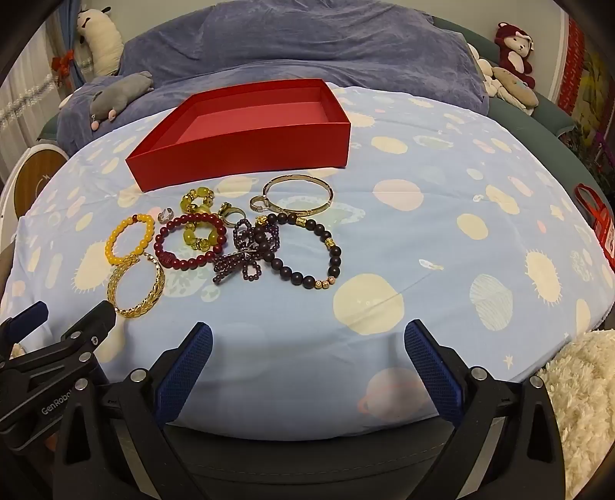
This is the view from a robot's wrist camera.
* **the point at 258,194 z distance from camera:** 20.8cm
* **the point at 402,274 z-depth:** 15.7cm
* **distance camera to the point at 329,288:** 15.3cm
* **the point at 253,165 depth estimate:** 21.9cm
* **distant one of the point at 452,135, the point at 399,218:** the point at 452,135
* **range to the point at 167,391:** 6.4cm
